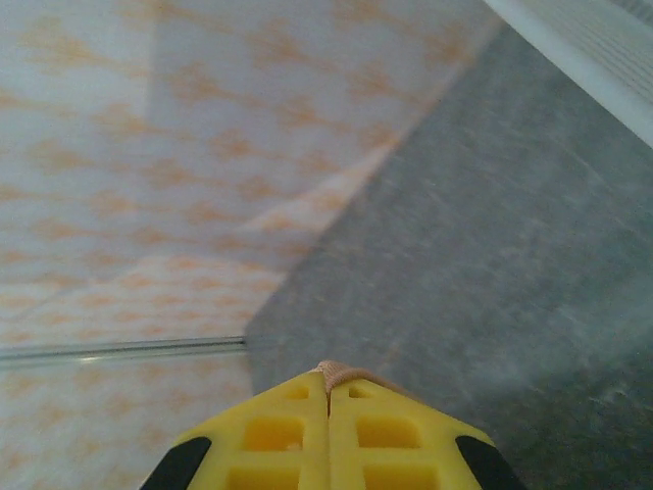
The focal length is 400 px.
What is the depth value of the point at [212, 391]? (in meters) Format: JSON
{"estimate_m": 0.964}
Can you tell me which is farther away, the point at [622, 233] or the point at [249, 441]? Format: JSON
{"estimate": "point at [622, 233]"}
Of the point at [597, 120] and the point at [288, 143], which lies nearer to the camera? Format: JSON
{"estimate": "point at [597, 120]"}
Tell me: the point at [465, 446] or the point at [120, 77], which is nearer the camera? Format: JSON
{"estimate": "point at [465, 446]"}
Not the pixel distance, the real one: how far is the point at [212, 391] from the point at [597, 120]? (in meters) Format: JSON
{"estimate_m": 0.934}
